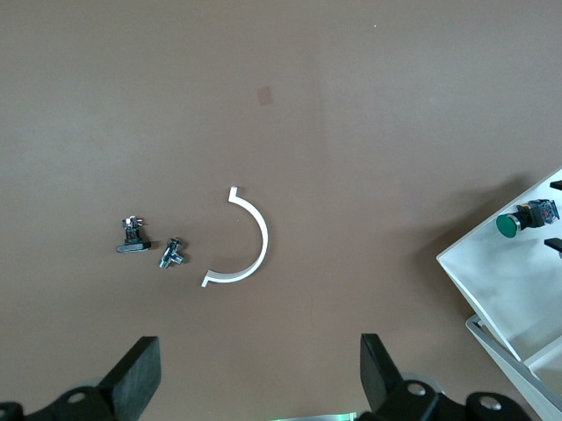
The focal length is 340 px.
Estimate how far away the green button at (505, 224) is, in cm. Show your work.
Real size ≈ 3.5 cm
Edge pixels: (498, 217), (515, 234)
Apparent size = √((515 − 498)² + (234 − 217)²) = 24 px
Depth = focal length × real size / apparent size = 340 × 3.5 / 24 = 49.6 cm
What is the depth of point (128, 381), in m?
0.120
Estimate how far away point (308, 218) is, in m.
0.623
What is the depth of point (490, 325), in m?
0.542
